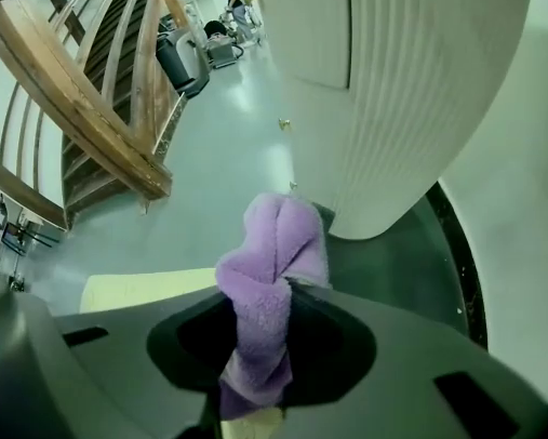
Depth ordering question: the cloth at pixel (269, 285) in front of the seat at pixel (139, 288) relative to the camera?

yes

